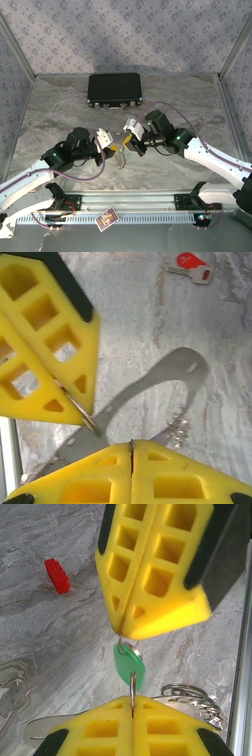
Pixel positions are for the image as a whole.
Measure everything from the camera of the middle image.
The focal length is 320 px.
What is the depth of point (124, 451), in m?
0.084
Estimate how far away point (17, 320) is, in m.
0.099
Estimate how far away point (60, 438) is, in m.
0.310
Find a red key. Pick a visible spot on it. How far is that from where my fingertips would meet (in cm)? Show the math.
Where the fingertips would meet: pixel (131, 458), depth ≈ 9.3 cm
Red key: pixel (192, 266), depth ≈ 37.2 cm
Ahead = object depth - fingertip depth = 37.2 - 9.3 = 27.9 cm
Right of the fingertips ≈ 7.4 cm
Down from the fingertips ≈ -11.9 cm
Straight-line distance = √(ahead² + right² + down²) = √(27.9² + 7.4² + (-11.9)²) = 31.2 cm
